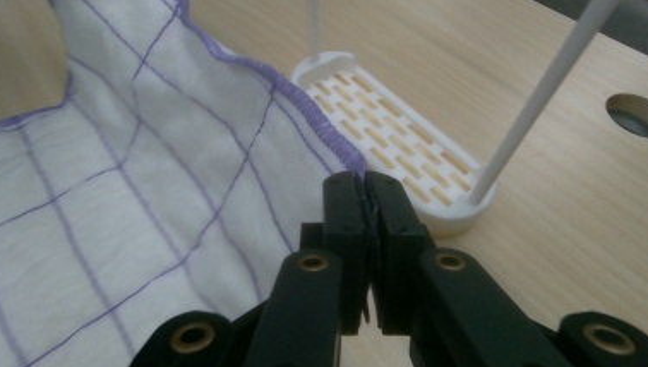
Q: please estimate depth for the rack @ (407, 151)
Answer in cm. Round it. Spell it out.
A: Twenty-five centimetres.
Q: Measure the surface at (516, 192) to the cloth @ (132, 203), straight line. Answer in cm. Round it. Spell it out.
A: Twenty-five centimetres.
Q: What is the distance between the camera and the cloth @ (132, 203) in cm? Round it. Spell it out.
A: Twenty-four centimetres.
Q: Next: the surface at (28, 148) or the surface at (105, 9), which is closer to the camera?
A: The surface at (105, 9).
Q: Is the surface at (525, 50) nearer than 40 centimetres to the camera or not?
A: Yes.
